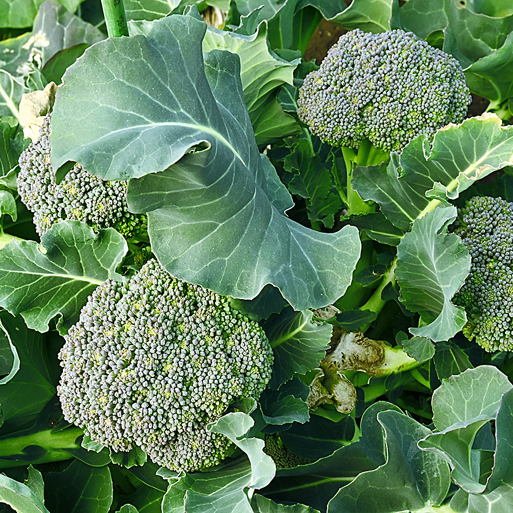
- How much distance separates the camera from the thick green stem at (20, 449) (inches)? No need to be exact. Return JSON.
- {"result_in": 23}
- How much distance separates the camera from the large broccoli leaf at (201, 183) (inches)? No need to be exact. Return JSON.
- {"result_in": 18}
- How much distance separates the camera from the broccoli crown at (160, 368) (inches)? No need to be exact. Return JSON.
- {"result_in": 20}
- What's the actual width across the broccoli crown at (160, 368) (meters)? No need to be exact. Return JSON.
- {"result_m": 0.14}
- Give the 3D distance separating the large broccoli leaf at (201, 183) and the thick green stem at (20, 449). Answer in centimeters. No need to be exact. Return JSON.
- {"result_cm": 28}
